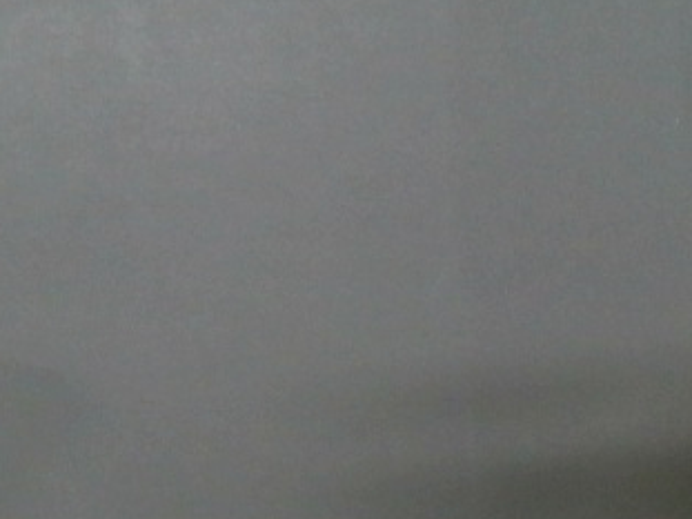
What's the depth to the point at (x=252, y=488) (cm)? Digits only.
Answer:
63.7
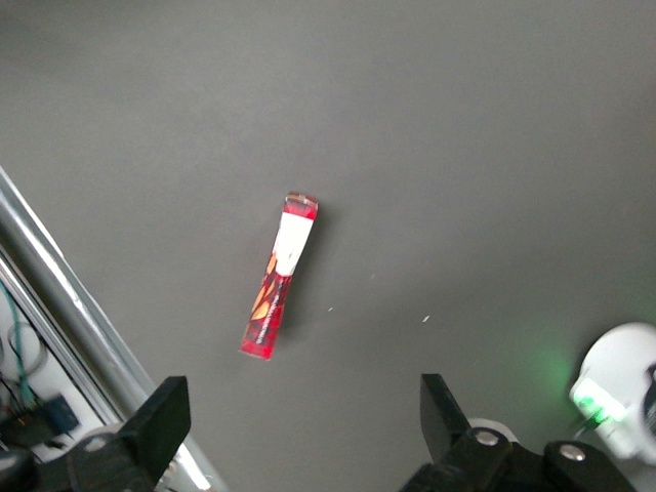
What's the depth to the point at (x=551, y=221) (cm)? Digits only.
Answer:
59.7
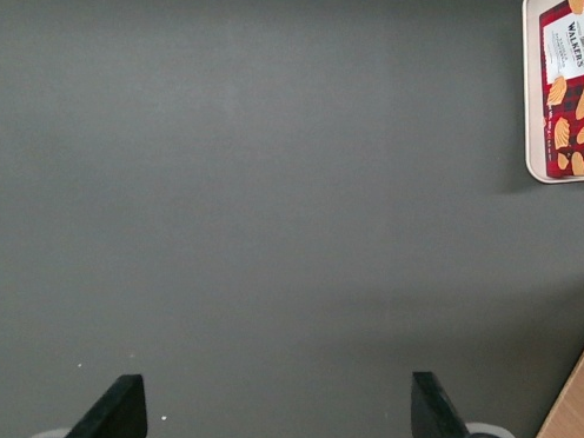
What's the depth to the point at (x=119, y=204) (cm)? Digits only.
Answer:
66.0
